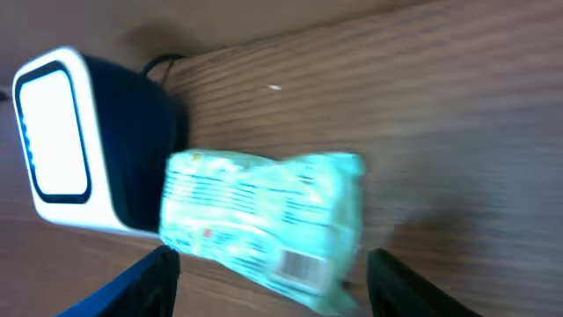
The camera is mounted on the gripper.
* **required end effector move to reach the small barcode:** Right: 1.3 centimetres, down: 4.2 centimetres and forward: 3.9 centimetres
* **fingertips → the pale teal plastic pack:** 6.3 centimetres
